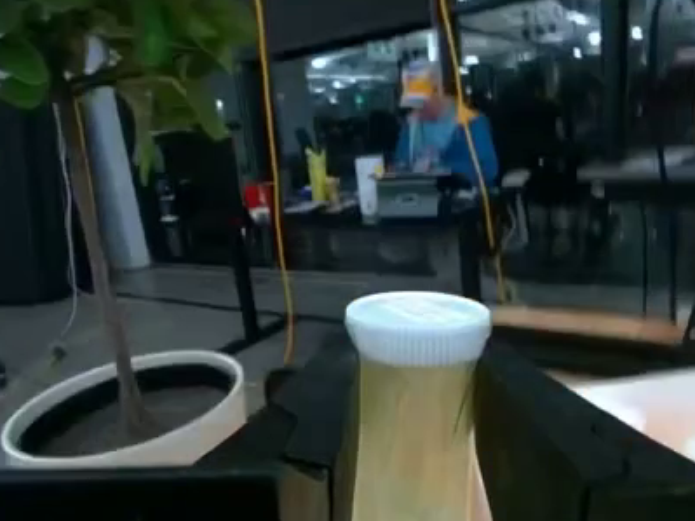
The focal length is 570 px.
**Question:** How far back from the lens is the surface at x=305, y=335? Roughly is fine. Don't use digits.
**Answer:** three hundred nine centimetres

**Question:** How far back from the lens is the yellow-green bottle at x=413, y=429? Roughly is fine. Don't use digits.
**Answer:** ten centimetres

**Question:** How far back from the lens is the surface at x=249, y=190? Roughly is fine. Don't use digits.
**Answer:** two hundred sixty centimetres

**Question:** How far back from the lens is the surface at x=201, y=190? Roughly is fine. Don't use digits.
**Answer:** two hundred sixty-six centimetres

**Question:** How far back from the lens is the surface at x=549, y=138? Roughly is fine. Don't use digits.
**Answer:** two hundred seventy-three centimetres

**Question:** How far back from the lens is the surface at x=535, y=387? Roughly is fine. Don't use digits.
**Answer:** eight centimetres

**Question:** Along the viewing direction, how far away is the surface at x=425, y=499? Roughly is fine. Don't use digits.
**Answer:** ten centimetres

**Question:** the depth at the surface at x=190, y=148? Roughly is fine. Don't use digits.
**Answer:** two hundred sixty-six centimetres

